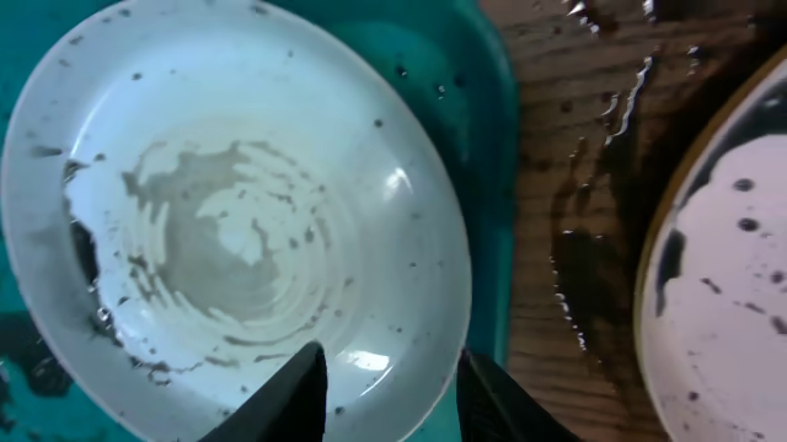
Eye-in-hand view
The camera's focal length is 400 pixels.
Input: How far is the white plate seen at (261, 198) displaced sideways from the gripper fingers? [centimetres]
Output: 4.9 centimetres to the left.
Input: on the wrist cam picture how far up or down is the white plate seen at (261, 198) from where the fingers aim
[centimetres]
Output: 1.5 centimetres up.
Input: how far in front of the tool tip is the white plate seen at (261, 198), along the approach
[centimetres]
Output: 7.0 centimetres.
